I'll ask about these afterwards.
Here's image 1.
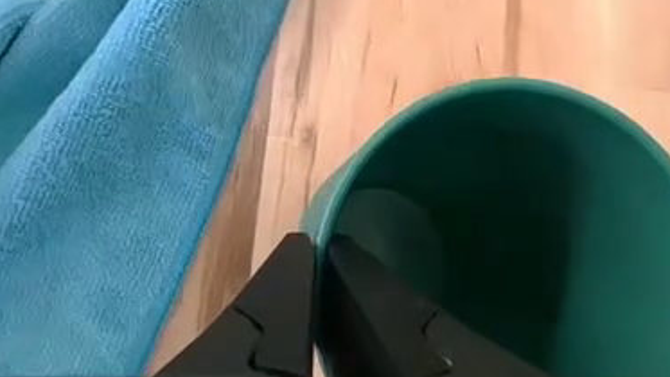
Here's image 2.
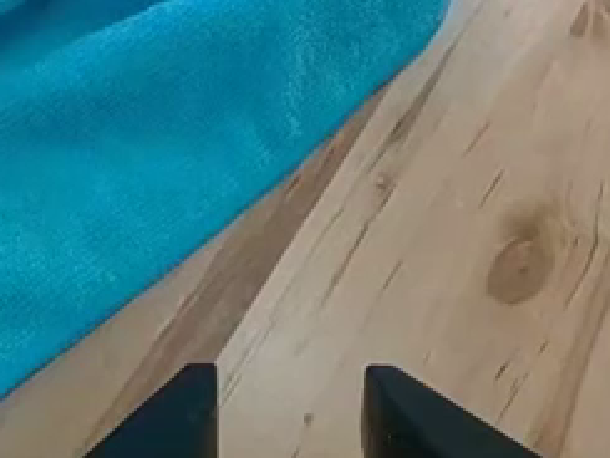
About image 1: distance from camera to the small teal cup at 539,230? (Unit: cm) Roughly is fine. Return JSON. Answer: {"estimate_cm": 15}
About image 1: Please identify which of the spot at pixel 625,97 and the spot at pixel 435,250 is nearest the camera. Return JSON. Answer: {"estimate": "spot at pixel 435,250"}
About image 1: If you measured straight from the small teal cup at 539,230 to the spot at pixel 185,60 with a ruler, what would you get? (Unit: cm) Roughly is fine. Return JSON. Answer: {"estimate_cm": 12}
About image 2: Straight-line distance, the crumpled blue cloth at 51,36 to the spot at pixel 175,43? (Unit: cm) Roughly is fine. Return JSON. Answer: {"estimate_cm": 4}
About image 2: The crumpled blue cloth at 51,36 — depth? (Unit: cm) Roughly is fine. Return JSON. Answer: {"estimate_cm": 24}
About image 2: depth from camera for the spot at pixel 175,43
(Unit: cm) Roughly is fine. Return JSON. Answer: {"estimate_cm": 24}
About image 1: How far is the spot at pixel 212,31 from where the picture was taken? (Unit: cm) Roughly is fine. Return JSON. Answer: {"estimate_cm": 20}
